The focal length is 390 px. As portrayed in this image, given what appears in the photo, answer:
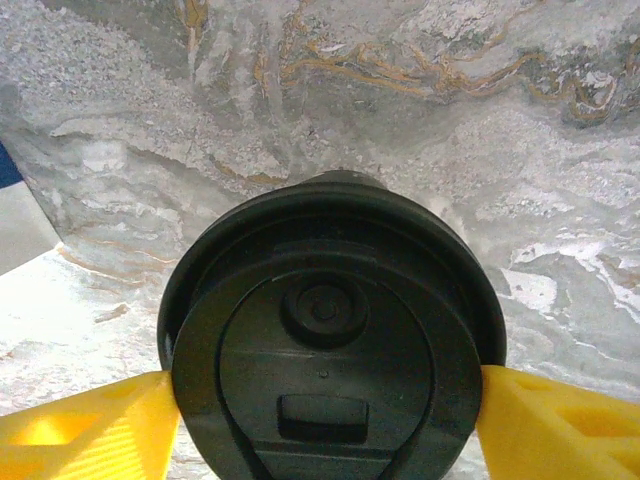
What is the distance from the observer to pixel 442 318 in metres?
0.080

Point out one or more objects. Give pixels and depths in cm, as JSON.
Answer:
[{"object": "black plastic lid", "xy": [325, 350], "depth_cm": 8.6}]

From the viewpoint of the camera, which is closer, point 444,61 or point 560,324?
point 444,61

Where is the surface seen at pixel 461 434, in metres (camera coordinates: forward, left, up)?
(0.089, -0.032, -0.045)

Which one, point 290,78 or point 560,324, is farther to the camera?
point 560,324

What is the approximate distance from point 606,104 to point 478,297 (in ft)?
0.485

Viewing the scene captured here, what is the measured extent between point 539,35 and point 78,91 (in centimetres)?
21.4

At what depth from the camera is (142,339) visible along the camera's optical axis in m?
0.232

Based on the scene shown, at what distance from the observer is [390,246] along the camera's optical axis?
0.081 m

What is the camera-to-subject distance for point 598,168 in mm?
187

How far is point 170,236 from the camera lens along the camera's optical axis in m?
0.209

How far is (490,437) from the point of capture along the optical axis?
8.5 centimetres

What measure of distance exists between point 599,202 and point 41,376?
0.337 meters

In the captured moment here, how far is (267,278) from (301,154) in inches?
4.85

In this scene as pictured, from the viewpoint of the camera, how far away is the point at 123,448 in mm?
70

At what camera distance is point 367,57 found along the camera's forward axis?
0.175m

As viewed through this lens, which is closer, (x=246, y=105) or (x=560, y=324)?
(x=246, y=105)

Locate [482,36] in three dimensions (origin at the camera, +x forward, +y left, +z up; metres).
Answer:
(0.170, -0.071, 0.090)
